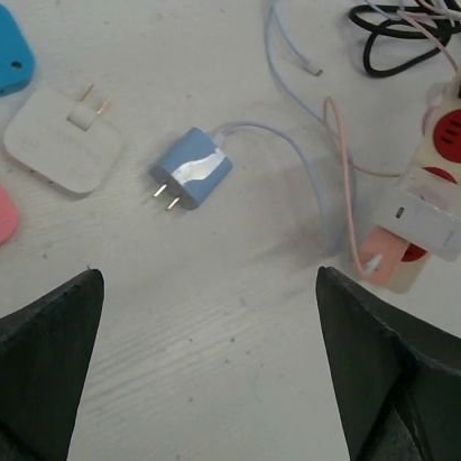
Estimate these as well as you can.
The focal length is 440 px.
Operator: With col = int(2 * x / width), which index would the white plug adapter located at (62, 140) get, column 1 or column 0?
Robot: column 0
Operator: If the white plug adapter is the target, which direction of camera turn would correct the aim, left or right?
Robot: left
